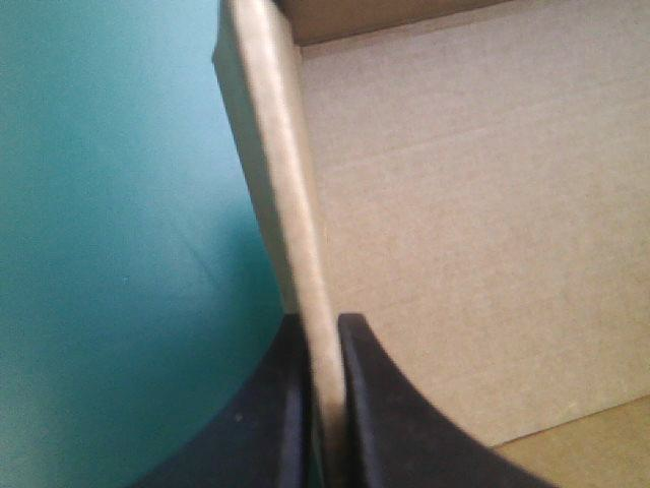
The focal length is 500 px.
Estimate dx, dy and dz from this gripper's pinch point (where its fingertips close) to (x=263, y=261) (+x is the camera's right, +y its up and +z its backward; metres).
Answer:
(-0.032, 0.009, -0.148)

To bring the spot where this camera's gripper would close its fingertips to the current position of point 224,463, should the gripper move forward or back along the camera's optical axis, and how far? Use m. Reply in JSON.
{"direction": "back", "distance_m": 0.056}

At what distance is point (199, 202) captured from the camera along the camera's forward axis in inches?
10.43

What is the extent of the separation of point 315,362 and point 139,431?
7.60 inches

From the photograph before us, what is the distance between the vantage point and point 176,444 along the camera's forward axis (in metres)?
0.24

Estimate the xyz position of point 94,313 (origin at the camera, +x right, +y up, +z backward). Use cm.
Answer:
(-11.0, -4.6, -24.6)

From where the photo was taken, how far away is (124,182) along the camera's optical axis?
25.8cm

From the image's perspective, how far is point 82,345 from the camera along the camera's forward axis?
0.798 ft

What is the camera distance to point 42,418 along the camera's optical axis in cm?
23.5

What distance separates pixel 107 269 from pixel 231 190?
73 mm

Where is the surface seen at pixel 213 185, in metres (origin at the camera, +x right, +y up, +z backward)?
(-0.057, 0.018, -0.268)

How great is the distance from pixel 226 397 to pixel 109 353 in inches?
2.41

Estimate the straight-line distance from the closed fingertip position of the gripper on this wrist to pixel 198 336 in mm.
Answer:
153

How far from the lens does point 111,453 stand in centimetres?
24.0

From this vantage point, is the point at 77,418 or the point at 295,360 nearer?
the point at 295,360

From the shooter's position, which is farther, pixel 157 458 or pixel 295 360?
pixel 157 458

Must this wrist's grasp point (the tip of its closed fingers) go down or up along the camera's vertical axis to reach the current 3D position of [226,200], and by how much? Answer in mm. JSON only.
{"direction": "up", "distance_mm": 41}

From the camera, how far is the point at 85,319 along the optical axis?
0.24 meters

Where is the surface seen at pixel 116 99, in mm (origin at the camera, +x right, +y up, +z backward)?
(-107, 62, -263)

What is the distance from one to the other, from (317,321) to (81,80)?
22.9 centimetres

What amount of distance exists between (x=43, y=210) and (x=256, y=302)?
0.371 ft

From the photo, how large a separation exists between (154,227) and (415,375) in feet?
0.49

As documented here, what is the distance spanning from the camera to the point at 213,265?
0.861ft

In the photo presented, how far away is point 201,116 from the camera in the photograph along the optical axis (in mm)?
273

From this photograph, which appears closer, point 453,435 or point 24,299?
point 453,435
